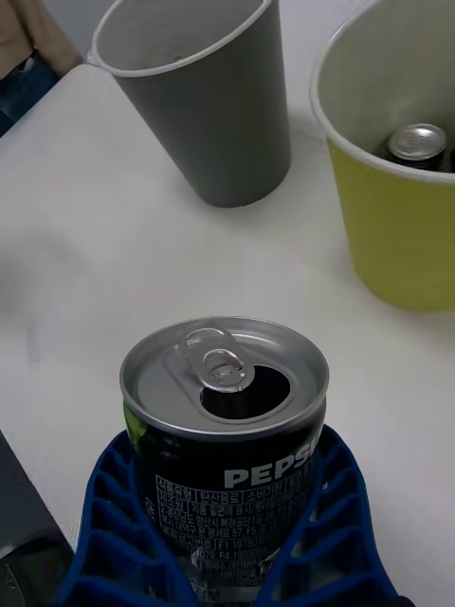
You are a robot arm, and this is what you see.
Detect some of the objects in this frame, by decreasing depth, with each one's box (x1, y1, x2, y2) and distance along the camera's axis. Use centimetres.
- gray bucket: [93, 0, 290, 207], 34.8 cm
- yellow-green bucket: [311, 0, 455, 310], 32.4 cm

